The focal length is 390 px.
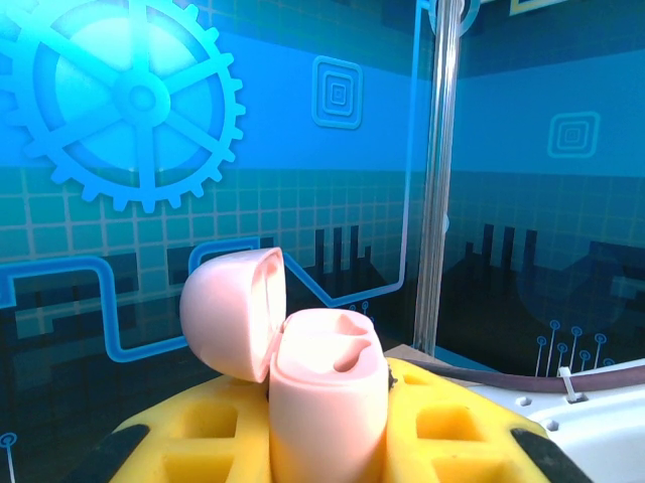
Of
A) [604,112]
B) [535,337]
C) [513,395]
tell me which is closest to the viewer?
[513,395]

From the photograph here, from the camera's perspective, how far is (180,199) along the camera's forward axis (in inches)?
21.65

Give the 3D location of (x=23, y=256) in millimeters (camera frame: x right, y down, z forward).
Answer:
(-343, 17, 445)

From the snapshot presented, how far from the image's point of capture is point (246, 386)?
0.075 m

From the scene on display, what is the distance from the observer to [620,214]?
2.072ft

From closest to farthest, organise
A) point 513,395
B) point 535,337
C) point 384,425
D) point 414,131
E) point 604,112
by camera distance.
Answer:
point 384,425 < point 513,395 < point 604,112 < point 535,337 < point 414,131

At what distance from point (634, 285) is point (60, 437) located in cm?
86.4

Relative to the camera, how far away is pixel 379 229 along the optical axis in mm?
813

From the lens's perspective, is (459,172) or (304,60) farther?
(459,172)

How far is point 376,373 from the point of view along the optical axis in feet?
0.206

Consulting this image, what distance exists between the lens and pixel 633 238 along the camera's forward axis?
24.43 inches

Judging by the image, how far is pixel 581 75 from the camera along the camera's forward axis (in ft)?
2.145

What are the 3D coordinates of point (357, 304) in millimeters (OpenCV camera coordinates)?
(71, 130, 806)

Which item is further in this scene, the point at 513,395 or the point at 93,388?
the point at 93,388

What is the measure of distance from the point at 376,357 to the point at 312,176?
63.3 centimetres

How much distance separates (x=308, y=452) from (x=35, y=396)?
55.7cm

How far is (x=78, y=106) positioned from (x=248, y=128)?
8.86 inches

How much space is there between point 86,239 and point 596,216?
2.552 ft

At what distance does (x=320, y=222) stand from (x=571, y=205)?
1.456 feet

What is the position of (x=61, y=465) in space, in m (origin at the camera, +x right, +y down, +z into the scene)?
(-0.334, 0.289, 0.499)

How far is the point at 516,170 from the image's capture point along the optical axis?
75.4cm

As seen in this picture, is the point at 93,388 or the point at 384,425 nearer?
the point at 384,425

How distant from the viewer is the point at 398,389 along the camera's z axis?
0.240 ft
